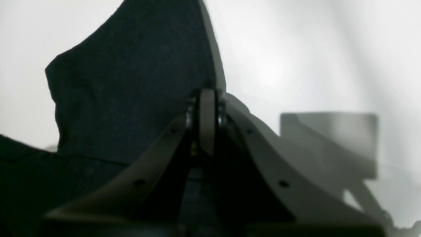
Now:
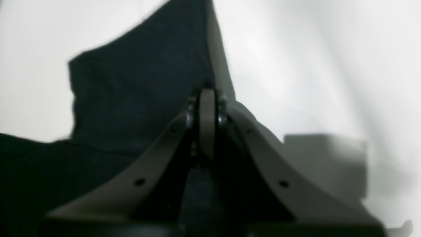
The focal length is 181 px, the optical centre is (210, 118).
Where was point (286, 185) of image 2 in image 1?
on the gripper
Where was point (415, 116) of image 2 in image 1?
out of view
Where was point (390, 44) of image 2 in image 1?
out of view
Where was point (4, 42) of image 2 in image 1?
out of view
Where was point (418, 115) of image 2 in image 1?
out of view
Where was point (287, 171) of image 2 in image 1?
on the gripper
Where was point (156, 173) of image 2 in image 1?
on the gripper
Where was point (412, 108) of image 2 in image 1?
out of view
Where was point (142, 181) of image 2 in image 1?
on the gripper
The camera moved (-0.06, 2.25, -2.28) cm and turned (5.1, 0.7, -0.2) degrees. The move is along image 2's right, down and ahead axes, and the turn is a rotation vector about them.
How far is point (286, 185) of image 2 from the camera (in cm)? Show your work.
In image 1: it moves with the camera, so can't triangulate
Depth by eye ≈ 5.7 cm
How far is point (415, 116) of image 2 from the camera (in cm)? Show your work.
In image 1: out of view, so can't triangulate
Depth by eye ≈ 9.6 cm
